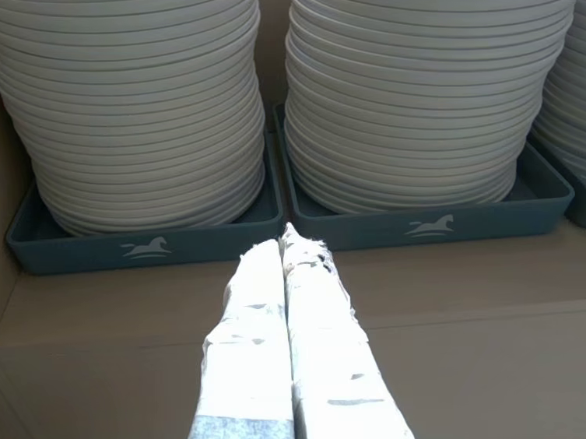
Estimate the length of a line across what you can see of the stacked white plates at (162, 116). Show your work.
True span ~ 21.4 cm
Endpoints: (11, 116), (264, 116)
Span in the image = 264 - 11 = 253 px
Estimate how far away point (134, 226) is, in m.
0.433
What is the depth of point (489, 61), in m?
0.354
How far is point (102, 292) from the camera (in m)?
0.437
